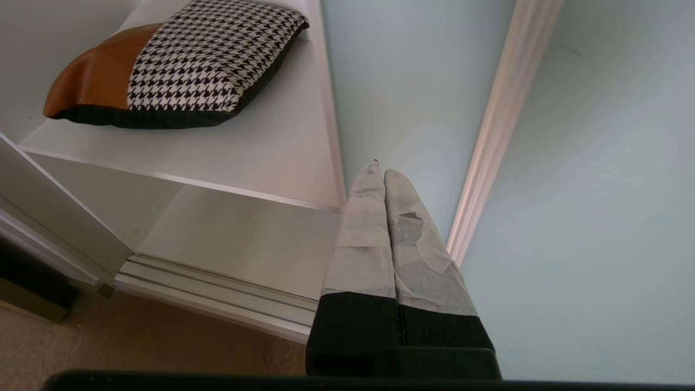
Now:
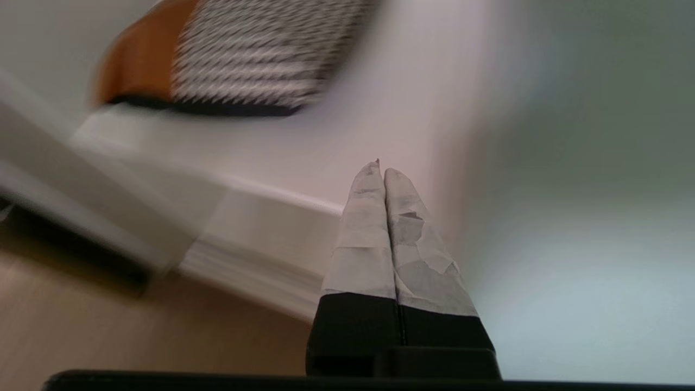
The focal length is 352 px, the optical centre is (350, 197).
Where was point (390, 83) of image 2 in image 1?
[304, 105]
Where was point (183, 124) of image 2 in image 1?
[129, 135]
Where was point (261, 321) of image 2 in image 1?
[195, 329]
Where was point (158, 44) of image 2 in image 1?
[111, 67]
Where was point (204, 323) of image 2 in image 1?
[137, 336]
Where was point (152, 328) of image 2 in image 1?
[79, 347]
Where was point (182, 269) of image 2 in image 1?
[115, 284]
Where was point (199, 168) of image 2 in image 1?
[143, 168]
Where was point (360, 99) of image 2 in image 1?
[280, 116]
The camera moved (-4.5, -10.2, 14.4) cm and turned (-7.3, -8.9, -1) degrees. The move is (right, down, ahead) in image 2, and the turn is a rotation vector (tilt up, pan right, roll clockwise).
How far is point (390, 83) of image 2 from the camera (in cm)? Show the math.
Match in image 1: (304, 105)
Lens distortion: small
Without the rotation = (304, 105) rotated by (7.3, 8.9, 1) degrees = (360, 56)
Parallax in x = 360 − 390 = -30 px
Pixels from centre = 360 − 350 = 10 px
Depth = (focal length × move right − pixels from centre × move ahead) ÷ parallax = (352 × (-4.5) − 10 × 14.4) ÷ (-30) = (-1584 − 144) ÷ (-30) = -1728 ÷ (-30) = 57.6 cm
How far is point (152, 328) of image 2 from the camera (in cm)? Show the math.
Match in image 1: (79, 347)
Lens distortion: small
Without the rotation = (79, 347) rotated by (7.3, 8.9, 1) degrees = (164, 281)
Parallax in y = 281 − 328 = -47 px
Pixels from centre = 281 − 197 = 84 px
Depth = (focal length × move down − pixels from centre × move ahead) ÷ parallax = (352 × (-10.2) − 84 × 14.4) ÷ (-47) = (-3590.4 − 1209.6) ÷ (-47) = -4800 ÷ (-47) = 102.1 cm
